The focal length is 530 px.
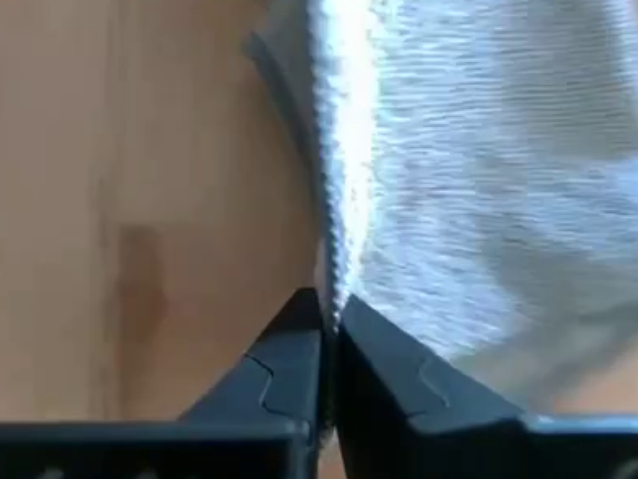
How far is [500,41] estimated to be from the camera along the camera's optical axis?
0.526 ft

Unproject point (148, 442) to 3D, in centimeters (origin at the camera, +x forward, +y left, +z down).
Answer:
(3.4, 1.1, 1.3)

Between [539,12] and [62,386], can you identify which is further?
[539,12]

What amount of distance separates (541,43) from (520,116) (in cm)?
2.5

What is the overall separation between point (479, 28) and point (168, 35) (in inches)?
3.65

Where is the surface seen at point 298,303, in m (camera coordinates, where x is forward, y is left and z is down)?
(0.096, 0.004, 0.012)

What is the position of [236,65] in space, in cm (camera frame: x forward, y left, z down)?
(15.6, 2.5, -5.2)

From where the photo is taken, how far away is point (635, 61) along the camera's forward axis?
171mm

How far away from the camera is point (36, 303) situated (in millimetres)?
139

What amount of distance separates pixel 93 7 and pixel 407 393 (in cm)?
14.3

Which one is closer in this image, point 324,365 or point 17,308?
point 324,365

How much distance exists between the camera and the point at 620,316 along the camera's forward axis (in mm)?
162

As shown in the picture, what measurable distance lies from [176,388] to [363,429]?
8.3 centimetres

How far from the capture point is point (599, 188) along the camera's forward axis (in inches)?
6.42

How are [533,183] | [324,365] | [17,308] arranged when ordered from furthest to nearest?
[533,183] > [17,308] > [324,365]

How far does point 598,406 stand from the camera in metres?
0.165

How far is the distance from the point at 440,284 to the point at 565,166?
53 millimetres

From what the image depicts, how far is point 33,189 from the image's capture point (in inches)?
5.55

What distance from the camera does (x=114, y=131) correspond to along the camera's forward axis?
0.482 ft

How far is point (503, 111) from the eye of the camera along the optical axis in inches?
6.26

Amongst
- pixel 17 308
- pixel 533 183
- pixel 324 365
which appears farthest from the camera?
pixel 533 183

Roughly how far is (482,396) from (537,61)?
130mm

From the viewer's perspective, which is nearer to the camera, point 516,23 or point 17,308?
point 17,308
